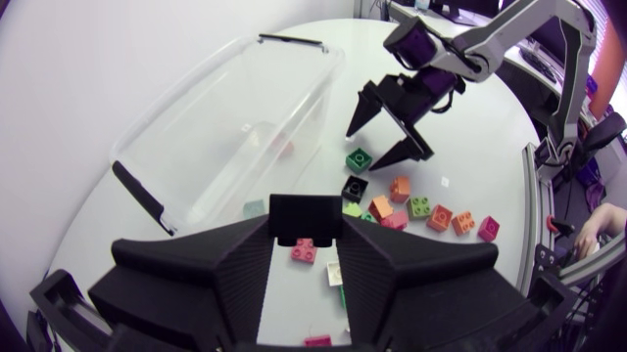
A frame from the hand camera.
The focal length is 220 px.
### I need to know: is the black brick at (355,189) nearer the camera than the surface at (261,241) is? Yes or no?
No.

### Depth check: is the surface at (156,173) in front of the surface at (213,108) from the camera's point of view? Yes or no?
Yes.

### What's the depth to the surface at (292,275)? Roughly is fine.
0.27 m.

### Distance of the surface at (260,271) from the lens? Roughly is fine.
0.08 m.

### Distance between the surface at (261,241) and the surface at (348,17) please
Roughly is fine.
1.49 m.

### From the camera, how far is the surface at (348,17)? Roughly is fine.
1.19 m.

### How far is the surface at (318,286) from where the picture was taken? Roughly is fine.
0.26 m.

